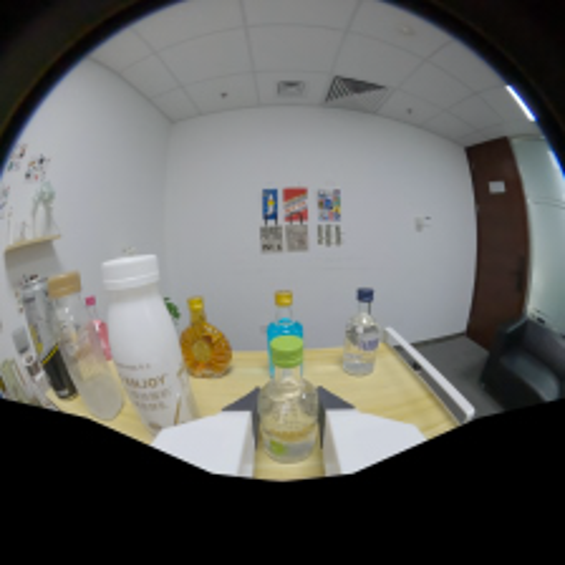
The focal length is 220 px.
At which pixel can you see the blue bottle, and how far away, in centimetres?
(x=283, y=329), 21.6 cm
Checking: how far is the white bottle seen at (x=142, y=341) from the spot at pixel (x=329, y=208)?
Going straight from the white bottle seen at (x=142, y=341) to the spot at pixel (x=329, y=208) covers 192.9 cm.
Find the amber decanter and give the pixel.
(x=205, y=344)
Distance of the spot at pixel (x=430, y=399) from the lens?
The depth of the spot at pixel (x=430, y=399) is 16.1 cm.
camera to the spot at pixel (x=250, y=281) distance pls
Looking through the camera, the spot at pixel (x=250, y=281) is about 194.8 cm away.
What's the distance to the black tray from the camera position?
No black tray in view, so I can't say.
